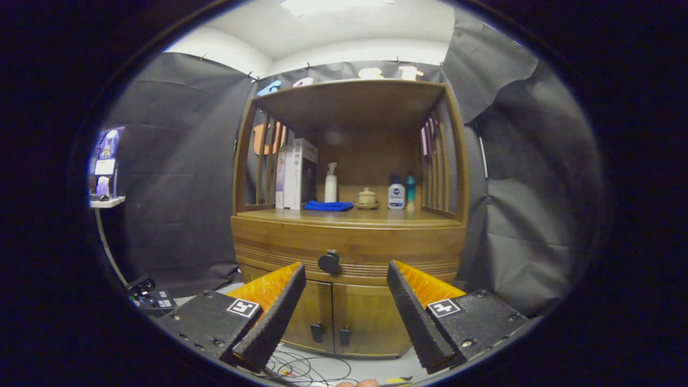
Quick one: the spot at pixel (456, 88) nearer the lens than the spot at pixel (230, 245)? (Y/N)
Y

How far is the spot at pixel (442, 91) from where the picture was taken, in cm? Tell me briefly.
30.8 cm.

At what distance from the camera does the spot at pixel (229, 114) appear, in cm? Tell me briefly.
Somewhere near 97.6 cm.

